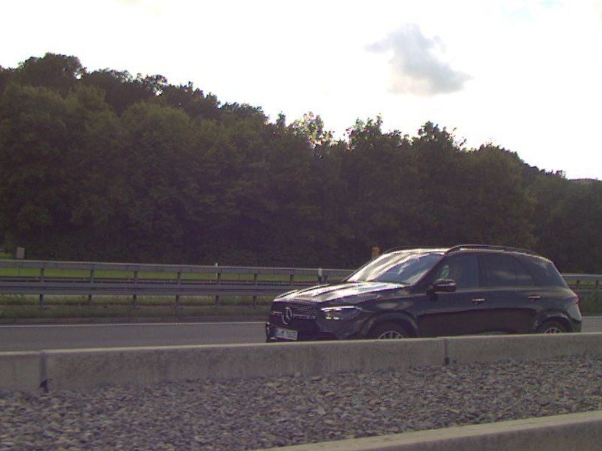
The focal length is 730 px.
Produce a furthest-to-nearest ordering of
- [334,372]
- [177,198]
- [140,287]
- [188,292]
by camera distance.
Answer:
[177,198], [188,292], [140,287], [334,372]

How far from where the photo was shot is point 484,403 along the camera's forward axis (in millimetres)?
4595

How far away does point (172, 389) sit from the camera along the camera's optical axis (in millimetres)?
4576

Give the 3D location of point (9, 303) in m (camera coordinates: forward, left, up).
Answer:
(17.92, 7.36, -1.86)

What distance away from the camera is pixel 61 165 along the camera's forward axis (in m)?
51.1

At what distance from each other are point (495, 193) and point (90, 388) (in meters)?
58.8

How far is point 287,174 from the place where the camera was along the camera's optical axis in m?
55.8

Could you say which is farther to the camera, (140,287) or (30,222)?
(30,222)

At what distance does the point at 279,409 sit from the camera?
4087 millimetres

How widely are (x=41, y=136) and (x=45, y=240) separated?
285 inches

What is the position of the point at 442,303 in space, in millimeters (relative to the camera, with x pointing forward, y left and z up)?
(9947, -1878, -1000)

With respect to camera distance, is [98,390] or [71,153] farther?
[71,153]

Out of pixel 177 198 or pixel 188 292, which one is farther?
pixel 177 198

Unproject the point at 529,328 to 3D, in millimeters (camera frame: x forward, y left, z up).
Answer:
(7280, -2200, -968)

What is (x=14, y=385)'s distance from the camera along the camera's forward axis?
4385mm

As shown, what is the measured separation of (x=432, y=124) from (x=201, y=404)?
191ft

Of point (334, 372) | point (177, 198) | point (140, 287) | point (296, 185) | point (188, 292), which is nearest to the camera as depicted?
point (334, 372)

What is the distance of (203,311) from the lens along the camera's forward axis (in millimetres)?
20773

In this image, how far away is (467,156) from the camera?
212ft

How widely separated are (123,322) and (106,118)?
38.3 meters

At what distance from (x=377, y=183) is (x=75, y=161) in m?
23.3

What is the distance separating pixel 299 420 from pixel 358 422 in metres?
0.32

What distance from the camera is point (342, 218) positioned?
61.3m
